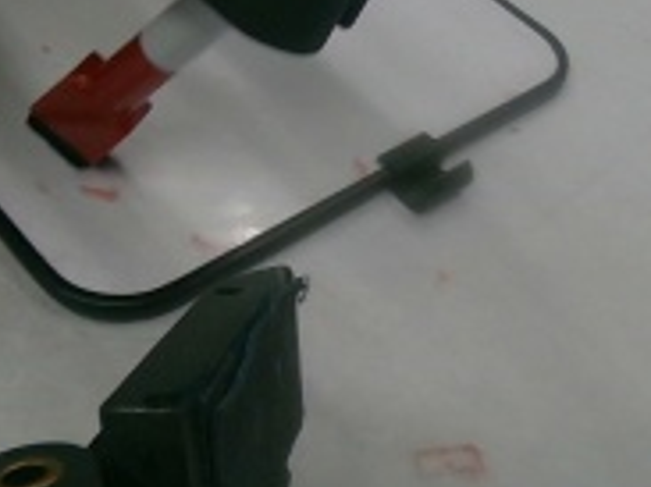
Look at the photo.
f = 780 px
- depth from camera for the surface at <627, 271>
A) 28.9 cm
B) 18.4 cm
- B) 18.4 cm
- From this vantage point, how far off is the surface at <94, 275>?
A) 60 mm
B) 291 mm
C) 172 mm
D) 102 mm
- C) 172 mm
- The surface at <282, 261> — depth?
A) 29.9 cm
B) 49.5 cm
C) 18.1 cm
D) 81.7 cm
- C) 18.1 cm
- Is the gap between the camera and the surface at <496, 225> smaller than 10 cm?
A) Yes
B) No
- B) No
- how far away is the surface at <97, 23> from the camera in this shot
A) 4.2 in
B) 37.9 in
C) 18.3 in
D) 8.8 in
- D) 8.8 in
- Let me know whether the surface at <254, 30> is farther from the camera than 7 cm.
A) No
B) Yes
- B) Yes
